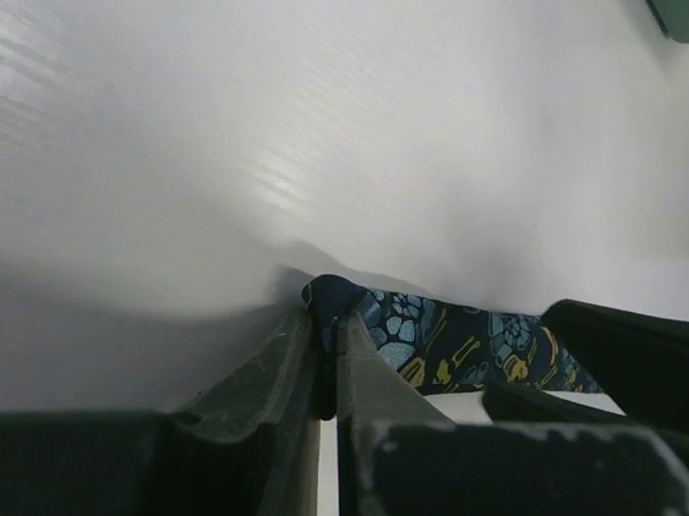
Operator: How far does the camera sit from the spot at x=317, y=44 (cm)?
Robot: 13.8
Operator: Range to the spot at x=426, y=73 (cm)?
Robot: 17.3
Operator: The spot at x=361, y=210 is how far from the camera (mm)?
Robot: 166
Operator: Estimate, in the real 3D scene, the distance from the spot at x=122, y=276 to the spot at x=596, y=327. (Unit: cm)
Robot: 17.7
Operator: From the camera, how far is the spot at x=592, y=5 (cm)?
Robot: 25.3
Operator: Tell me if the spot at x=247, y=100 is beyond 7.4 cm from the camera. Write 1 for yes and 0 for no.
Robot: 1
